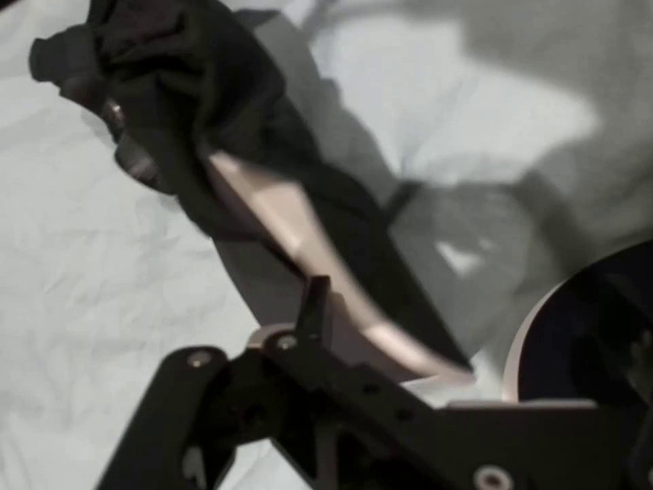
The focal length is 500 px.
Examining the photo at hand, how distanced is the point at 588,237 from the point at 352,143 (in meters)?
0.12

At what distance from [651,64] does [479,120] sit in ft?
0.22

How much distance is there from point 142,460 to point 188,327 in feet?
0.81

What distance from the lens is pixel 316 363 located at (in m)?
0.11

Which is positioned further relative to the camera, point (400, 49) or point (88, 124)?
point (88, 124)

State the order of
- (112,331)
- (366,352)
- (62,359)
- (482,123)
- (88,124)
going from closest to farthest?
1. (366,352)
2. (482,123)
3. (88,124)
4. (112,331)
5. (62,359)

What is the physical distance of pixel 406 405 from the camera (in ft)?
0.28

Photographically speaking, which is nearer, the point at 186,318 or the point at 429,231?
the point at 429,231

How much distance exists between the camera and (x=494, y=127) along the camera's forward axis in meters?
0.21

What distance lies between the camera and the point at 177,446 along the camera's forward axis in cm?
8.6

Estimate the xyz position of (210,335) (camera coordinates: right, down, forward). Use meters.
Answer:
(-0.071, 0.056, 0.316)

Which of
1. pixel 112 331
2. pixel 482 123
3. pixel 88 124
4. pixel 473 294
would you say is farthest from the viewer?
pixel 112 331

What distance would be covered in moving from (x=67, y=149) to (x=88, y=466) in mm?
247

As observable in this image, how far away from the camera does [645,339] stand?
125mm

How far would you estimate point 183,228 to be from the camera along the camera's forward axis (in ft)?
1.00

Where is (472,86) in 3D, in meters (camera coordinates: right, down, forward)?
(0.062, -0.068, 0.208)

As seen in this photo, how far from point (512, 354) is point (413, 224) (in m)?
0.08

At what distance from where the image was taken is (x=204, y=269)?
305 mm

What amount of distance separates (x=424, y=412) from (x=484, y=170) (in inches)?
6.02

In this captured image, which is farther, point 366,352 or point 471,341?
point 471,341

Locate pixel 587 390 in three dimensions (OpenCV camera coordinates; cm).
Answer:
(11.4, 6.4, 20.9)

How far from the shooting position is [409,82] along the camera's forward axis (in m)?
0.22

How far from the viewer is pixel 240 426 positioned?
0.12m
